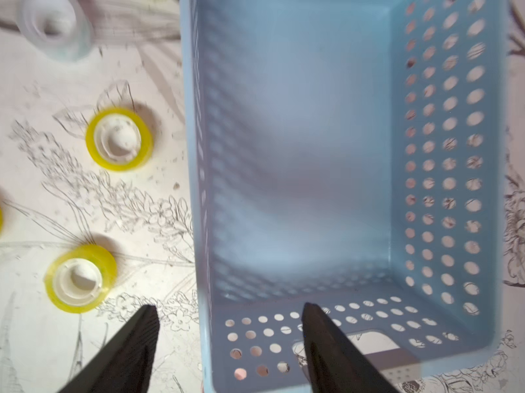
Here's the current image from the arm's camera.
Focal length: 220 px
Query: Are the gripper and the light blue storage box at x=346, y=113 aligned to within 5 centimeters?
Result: Nope
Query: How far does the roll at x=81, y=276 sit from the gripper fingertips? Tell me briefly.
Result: The gap is 16.4 centimeters.
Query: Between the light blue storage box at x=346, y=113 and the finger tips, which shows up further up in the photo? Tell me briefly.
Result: The light blue storage box at x=346, y=113 is further up in the photo.
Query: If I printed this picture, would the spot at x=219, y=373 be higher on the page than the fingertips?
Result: Nope.
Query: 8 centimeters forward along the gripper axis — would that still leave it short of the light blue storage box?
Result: Yep
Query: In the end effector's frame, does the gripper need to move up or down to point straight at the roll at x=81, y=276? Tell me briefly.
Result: Move down.
